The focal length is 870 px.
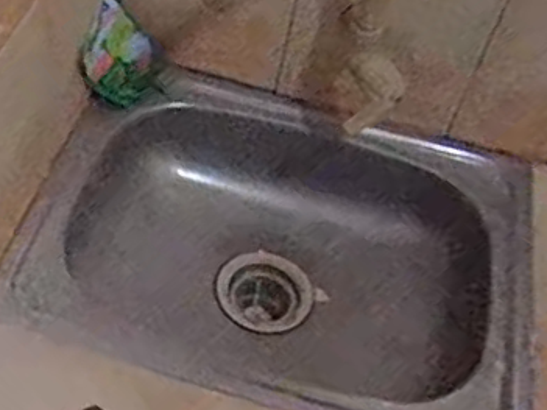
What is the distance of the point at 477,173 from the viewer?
99.6 centimetres

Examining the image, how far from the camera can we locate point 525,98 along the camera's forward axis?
3.268ft

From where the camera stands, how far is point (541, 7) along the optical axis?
89.1cm

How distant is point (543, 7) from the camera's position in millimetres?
891

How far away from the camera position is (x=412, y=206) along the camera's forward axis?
983mm

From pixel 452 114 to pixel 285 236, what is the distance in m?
0.238

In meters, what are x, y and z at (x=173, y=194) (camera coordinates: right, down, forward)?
(-0.116, -0.013, 1.001)

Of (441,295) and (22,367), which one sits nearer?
(22,367)

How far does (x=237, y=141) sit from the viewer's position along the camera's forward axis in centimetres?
102.3

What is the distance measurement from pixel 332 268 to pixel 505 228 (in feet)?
0.620

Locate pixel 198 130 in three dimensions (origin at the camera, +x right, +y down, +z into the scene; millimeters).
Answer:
(-88, -87, 1013)

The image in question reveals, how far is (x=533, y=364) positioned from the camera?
841 mm

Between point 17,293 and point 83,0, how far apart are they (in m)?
0.351

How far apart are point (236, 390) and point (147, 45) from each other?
1.343ft

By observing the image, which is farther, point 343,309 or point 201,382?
point 343,309

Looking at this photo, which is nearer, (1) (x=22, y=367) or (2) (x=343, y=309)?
(1) (x=22, y=367)

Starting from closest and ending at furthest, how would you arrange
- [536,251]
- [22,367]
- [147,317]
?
[22,367], [147,317], [536,251]

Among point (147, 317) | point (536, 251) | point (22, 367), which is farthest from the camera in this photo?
point (536, 251)

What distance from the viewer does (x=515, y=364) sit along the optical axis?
0.842m

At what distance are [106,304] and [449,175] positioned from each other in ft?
1.332

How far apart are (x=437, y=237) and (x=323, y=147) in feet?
0.528

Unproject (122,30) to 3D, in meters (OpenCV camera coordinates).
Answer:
(-0.167, -0.194, 0.946)

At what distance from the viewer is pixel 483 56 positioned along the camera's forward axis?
0.970 m
